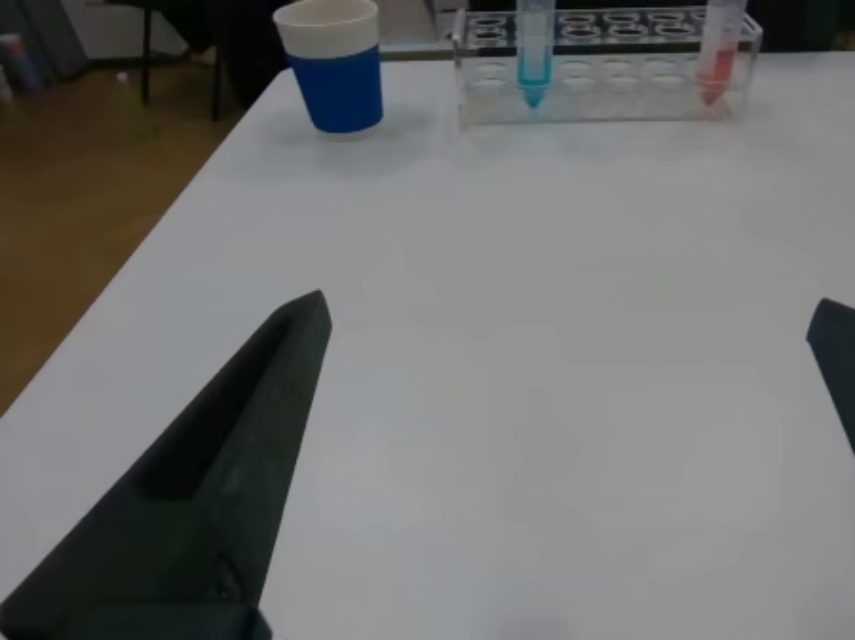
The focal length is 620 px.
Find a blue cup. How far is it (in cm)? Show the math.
Location: (325, 27)
Edge pixels: (294, 69), (379, 64)
Apparent size = sqrt((379 - 294)**2 + (69 - 64)**2) = 85 px
Physical size ~ 6.3 cm
Depth = focal length * physical size / apparent size = 620 * 6.3 / 85 = 46.0 cm
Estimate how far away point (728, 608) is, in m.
0.219
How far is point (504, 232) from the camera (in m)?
0.394
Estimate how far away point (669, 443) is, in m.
0.273
